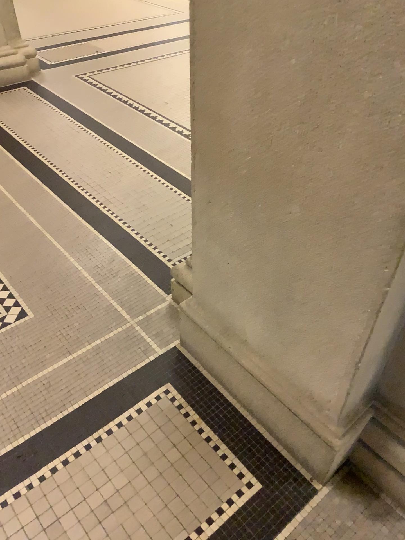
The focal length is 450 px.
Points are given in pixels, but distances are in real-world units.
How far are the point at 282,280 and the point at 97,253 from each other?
1286mm

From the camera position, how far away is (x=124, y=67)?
4367mm

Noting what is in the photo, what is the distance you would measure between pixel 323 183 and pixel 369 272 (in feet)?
0.67

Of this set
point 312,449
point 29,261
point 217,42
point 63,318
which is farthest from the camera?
point 29,261

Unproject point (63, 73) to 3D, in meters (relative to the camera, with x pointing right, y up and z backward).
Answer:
(-1.31, 1.80, -4.23)

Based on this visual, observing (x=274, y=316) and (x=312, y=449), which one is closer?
(x=274, y=316)

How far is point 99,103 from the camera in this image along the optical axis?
369 centimetres

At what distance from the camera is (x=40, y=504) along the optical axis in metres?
1.31

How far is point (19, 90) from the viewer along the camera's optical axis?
12.9 ft

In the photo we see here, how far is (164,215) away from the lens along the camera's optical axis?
2.46 metres

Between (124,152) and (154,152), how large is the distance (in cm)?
20

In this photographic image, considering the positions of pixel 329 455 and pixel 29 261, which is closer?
pixel 329 455

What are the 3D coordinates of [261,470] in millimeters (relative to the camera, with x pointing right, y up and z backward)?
(187, -644, -1399)

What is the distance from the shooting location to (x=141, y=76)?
4.19 metres

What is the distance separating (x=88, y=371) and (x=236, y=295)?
2.27ft

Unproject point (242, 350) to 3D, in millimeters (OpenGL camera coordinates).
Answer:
(131, -275, -1434)

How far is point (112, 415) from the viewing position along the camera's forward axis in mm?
1537

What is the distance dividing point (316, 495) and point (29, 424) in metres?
0.95

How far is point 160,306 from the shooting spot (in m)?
1.93

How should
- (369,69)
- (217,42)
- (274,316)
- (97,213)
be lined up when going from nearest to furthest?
(369,69) < (217,42) < (274,316) < (97,213)

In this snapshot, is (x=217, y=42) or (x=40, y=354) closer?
(x=217, y=42)

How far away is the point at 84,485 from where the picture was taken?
4.45ft

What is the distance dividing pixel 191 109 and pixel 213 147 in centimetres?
11
